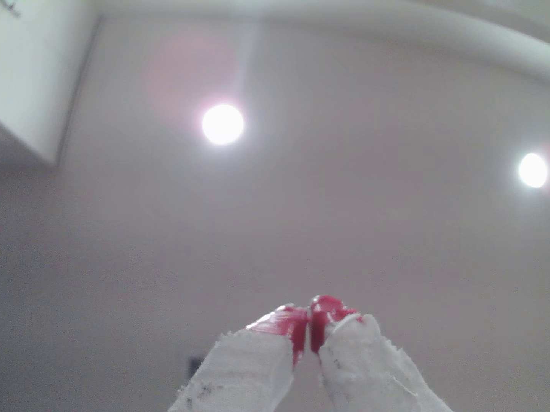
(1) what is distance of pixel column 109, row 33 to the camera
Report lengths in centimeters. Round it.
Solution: ~73 cm
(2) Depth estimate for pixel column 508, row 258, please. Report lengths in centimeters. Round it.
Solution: ~70 cm
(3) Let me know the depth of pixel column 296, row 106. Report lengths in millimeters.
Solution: ~719 mm
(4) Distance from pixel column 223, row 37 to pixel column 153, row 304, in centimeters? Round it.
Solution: ~44 cm
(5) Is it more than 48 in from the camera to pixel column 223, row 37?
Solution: no
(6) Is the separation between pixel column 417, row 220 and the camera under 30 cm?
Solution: no
